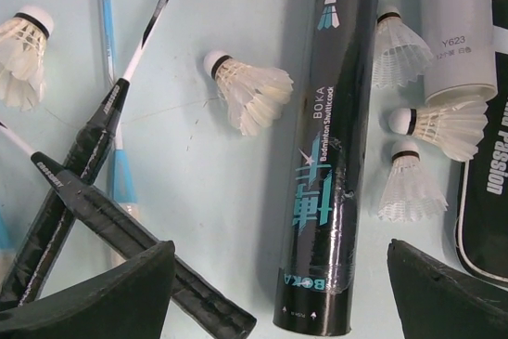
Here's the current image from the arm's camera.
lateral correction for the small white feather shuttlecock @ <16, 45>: left
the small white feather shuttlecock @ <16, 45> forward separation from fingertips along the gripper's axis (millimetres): 194
